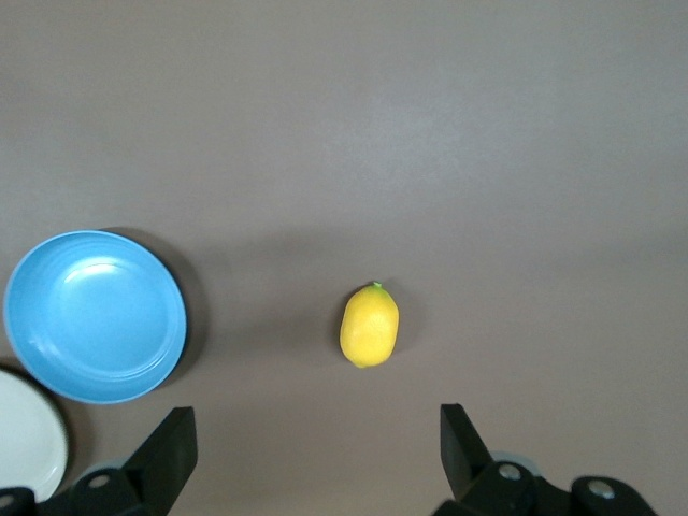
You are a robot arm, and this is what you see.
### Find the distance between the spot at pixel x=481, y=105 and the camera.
44.1 cm.

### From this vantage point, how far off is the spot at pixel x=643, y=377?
49.0 cm.

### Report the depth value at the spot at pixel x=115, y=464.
50.9 cm.

